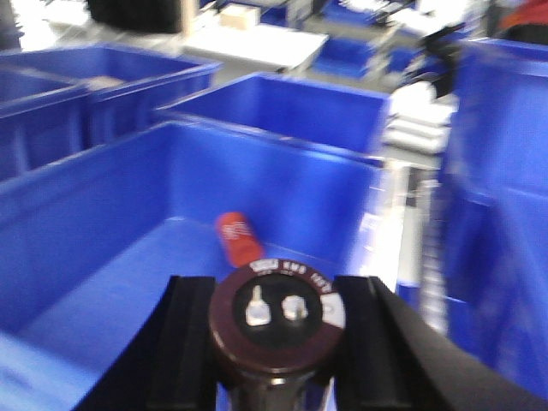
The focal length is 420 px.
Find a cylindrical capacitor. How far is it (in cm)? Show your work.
Location: (276, 312)
Opposite edges: (212, 334), (342, 334)
Size in the image = 342 - 212 = 130 px
Actual size: about 2.6 cm
Distance = focal length * actual size / size in the image = 420 * 2.6 / 130 = 8.4 cm
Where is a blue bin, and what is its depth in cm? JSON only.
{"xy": [99, 224], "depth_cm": 49.0}
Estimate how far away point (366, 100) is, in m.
0.93
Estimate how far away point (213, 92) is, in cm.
71.7
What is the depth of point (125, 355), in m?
0.08
